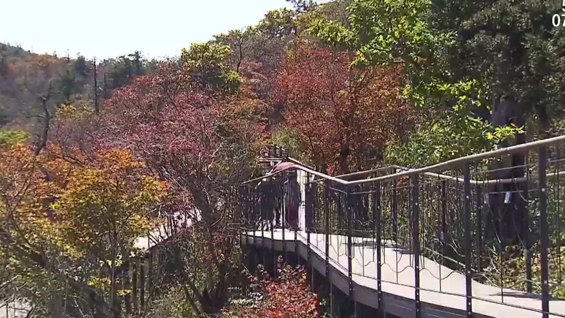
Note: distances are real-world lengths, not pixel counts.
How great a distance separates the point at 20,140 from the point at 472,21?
5784 mm

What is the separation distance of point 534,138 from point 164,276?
655 cm

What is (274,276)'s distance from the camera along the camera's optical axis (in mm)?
11181

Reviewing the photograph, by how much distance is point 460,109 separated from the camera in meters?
9.91

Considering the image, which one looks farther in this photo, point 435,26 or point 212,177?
point 212,177

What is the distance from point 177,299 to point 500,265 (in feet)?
27.0

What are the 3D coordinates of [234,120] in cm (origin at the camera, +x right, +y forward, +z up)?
(-109, 1581, 88)

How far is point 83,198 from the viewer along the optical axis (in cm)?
983

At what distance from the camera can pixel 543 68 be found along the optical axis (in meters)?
7.46

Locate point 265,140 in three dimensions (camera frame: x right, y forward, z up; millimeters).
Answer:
(-394, 16545, 442)

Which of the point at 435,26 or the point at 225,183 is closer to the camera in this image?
the point at 435,26

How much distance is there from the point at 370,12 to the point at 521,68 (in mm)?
3673

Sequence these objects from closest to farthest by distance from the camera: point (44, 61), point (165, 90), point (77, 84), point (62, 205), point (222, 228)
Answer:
point (44, 61)
point (62, 205)
point (222, 228)
point (77, 84)
point (165, 90)

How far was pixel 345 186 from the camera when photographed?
297 inches

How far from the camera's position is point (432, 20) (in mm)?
9584

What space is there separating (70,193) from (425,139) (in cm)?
548

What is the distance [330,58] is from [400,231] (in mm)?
8738

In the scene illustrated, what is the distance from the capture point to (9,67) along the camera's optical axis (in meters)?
4.84

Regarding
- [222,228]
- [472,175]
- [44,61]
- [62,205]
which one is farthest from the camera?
[222,228]

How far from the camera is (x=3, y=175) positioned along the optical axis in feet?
25.4

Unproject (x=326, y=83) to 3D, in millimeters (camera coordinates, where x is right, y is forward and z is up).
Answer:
(901, 14141, 1538)

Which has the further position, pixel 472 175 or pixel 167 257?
pixel 167 257

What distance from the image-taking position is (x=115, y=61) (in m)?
22.6
